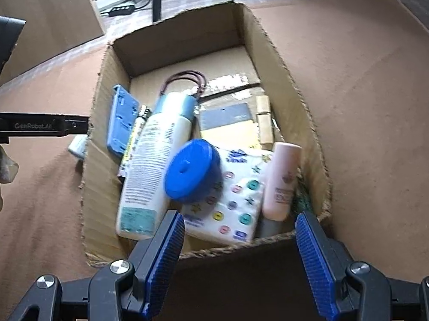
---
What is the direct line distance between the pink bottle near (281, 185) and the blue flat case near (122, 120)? Approximately 6.6 inches
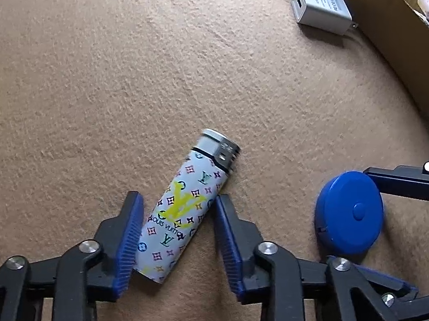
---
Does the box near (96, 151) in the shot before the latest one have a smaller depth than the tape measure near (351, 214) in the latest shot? Nope
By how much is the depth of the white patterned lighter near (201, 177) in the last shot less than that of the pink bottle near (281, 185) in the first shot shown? 2.3 inches
